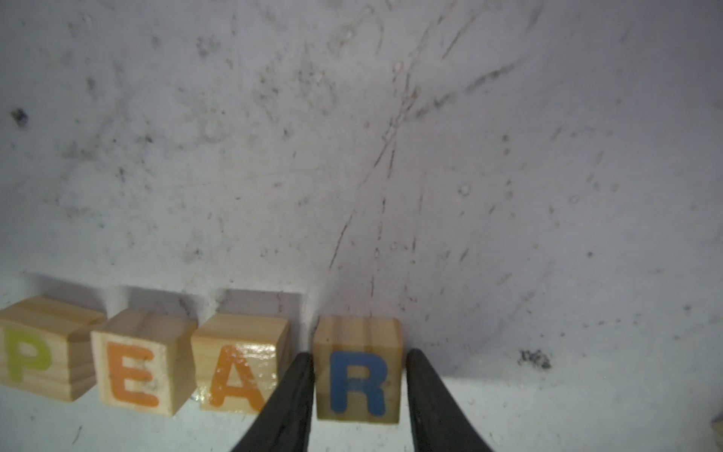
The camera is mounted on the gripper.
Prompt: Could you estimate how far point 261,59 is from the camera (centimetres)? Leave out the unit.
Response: 8.0

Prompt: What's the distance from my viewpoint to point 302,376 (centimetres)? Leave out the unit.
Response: 8.2

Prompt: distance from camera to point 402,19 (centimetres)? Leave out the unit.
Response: 7.5

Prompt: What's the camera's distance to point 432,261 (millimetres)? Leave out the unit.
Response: 90

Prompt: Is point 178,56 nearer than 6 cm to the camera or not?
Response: No

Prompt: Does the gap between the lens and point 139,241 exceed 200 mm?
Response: No

